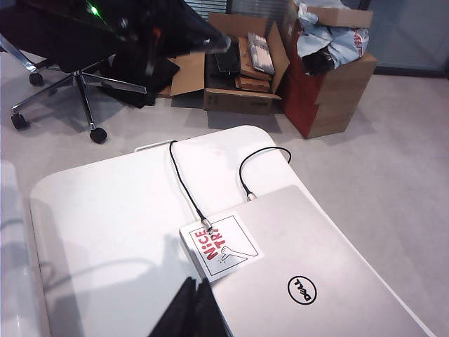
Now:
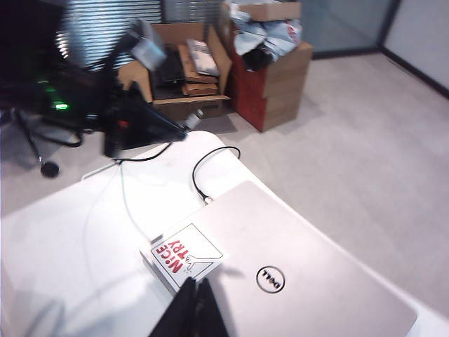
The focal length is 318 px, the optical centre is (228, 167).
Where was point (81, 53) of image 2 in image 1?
hidden
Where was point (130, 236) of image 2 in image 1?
[171, 215]
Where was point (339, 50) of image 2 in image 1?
[404, 69]
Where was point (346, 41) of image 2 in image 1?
[412, 61]
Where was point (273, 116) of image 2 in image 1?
[322, 124]
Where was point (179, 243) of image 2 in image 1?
[218, 232]
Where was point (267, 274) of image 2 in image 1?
[300, 284]
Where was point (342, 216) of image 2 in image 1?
[373, 241]
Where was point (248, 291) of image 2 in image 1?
[277, 295]
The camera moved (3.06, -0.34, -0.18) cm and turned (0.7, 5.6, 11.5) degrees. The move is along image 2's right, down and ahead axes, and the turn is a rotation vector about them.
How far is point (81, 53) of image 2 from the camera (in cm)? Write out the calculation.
Match in image 1: hidden, so can't triangulate
Depth: about 213.3 cm
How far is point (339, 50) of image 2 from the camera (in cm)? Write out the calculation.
Match in image 1: (404, 69)
Lens distortion: small
Corrected for the turn = (404, 69) rotated by (-0.7, -5.6, -11.5) degrees = (344, 49)
Disparity in x = 344 - 339 = 5 px, too small to triangulate
Depth: about 266.2 cm
